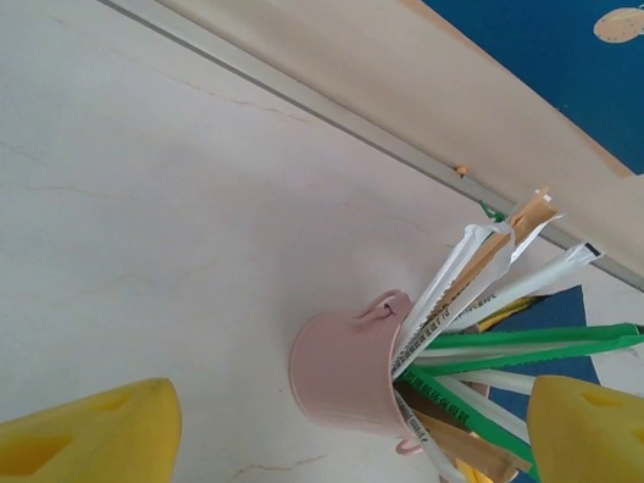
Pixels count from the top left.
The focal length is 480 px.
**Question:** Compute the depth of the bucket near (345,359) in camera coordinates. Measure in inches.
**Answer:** 12.5 in.

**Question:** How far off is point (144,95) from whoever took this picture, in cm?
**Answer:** 34.7 cm.

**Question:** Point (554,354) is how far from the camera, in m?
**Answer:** 0.295 m.

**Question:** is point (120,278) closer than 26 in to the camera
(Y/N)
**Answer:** Y.

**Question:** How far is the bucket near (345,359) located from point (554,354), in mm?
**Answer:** 132 mm.

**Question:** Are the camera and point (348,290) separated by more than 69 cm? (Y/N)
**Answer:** N.

